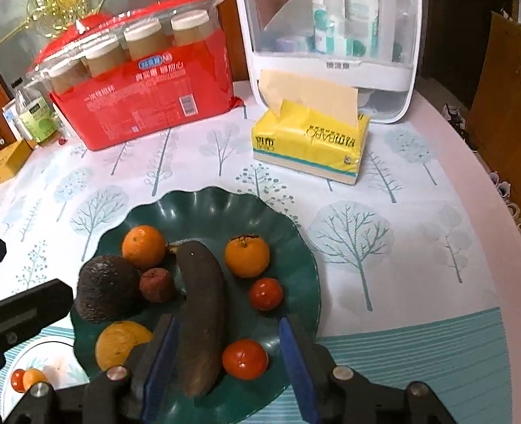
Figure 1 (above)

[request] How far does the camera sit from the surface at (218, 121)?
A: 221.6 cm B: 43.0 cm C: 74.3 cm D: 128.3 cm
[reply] B
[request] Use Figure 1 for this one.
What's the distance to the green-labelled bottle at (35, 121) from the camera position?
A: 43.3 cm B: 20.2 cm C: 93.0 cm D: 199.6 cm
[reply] A
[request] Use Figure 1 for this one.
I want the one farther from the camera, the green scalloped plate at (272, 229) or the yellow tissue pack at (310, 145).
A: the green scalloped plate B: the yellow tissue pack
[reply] B
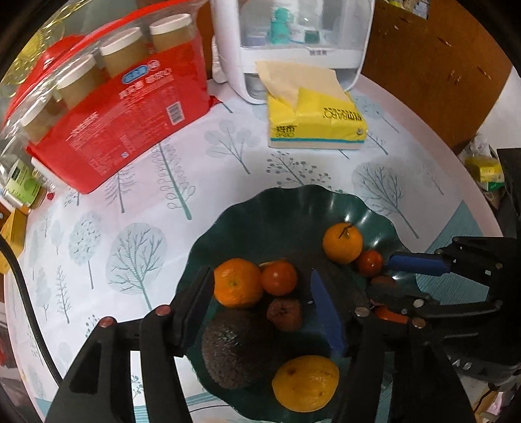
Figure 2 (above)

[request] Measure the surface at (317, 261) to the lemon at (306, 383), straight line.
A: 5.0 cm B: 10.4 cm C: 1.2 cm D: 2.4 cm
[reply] B
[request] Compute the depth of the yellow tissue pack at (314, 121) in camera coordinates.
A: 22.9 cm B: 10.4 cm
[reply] A
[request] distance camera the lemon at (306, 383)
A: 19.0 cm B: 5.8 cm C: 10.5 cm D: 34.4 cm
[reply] C
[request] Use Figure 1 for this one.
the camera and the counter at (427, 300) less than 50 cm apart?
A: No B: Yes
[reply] B
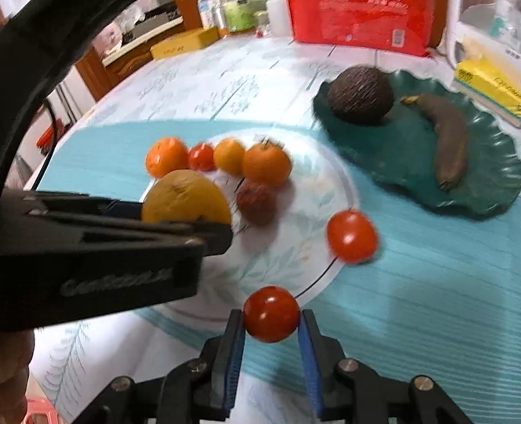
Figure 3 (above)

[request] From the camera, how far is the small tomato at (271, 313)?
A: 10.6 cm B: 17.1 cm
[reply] A
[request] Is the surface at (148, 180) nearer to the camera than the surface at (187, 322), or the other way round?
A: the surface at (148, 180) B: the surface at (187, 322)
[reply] B
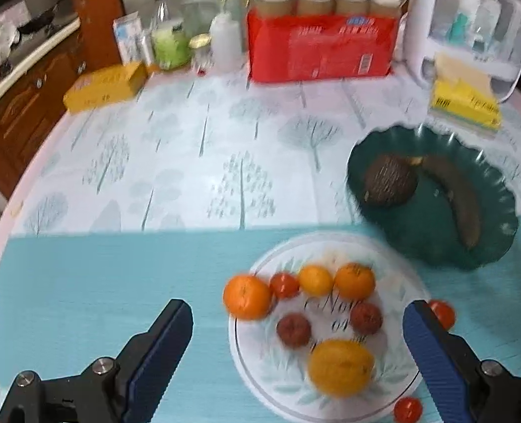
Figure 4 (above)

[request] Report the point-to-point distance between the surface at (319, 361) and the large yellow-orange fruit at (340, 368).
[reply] 1.9 cm
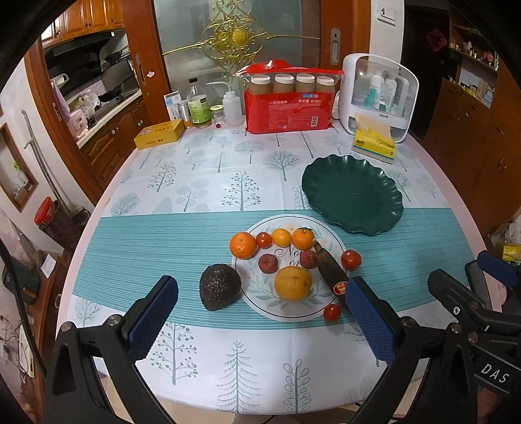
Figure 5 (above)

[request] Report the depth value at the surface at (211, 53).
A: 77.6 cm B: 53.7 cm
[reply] B
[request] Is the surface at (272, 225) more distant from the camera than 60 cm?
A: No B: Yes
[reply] A
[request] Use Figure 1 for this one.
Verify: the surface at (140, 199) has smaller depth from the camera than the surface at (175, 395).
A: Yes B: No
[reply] B
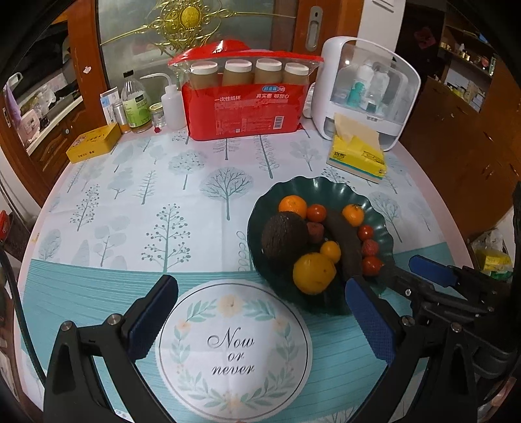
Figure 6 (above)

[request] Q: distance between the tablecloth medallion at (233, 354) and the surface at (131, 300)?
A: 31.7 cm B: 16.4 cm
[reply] B
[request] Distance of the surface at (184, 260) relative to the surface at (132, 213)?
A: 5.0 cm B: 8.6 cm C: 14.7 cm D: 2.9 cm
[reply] C
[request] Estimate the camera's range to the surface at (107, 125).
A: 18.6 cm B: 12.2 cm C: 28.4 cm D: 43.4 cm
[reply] D
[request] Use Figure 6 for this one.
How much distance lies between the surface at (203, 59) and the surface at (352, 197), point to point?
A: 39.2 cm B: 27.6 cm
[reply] A
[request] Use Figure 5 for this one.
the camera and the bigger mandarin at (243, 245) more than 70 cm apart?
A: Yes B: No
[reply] B
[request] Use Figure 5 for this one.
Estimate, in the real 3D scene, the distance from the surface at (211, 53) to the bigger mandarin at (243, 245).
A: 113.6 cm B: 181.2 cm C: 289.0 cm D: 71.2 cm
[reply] D
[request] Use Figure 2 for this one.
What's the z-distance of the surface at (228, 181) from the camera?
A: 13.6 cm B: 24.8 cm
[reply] B
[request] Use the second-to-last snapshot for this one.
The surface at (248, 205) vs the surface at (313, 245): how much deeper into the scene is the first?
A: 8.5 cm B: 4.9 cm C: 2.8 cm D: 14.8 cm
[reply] A
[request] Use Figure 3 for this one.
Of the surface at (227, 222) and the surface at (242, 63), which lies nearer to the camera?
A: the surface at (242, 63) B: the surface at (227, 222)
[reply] B
